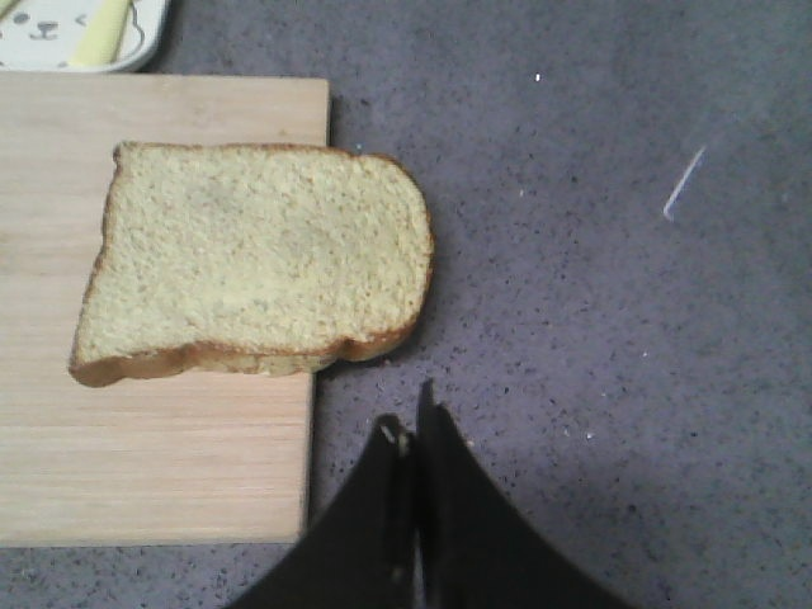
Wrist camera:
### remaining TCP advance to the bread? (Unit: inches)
6.4 inches

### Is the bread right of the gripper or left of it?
Left

